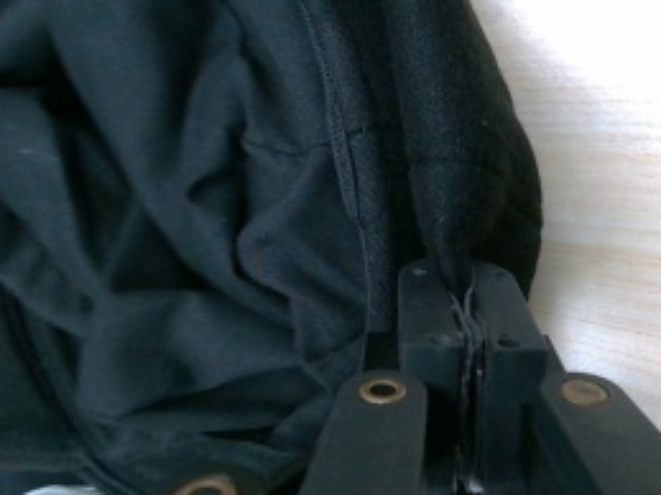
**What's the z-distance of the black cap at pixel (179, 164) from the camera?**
16.3cm.

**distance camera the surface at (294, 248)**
12.3cm.

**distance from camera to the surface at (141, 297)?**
16.9cm.

